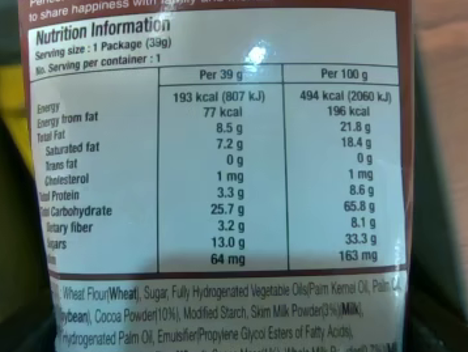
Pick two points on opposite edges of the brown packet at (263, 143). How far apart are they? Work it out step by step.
Actual size ≈ 6.5 cm
Opposite edges: (32, 143), (412, 143)
Apparent size = 412 - 32 = 380 px
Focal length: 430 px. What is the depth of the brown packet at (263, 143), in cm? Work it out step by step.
Distance = focal length × actual size / apparent size = 430 × 6.5 / 380 = 7.4 cm
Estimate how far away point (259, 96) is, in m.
0.07
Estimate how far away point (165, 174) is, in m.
0.07
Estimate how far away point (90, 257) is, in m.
0.07
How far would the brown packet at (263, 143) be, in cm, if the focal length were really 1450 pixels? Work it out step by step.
Distance = focal length × actual size / apparent size = 1450 × 6.5 / 380 = 24.8 cm
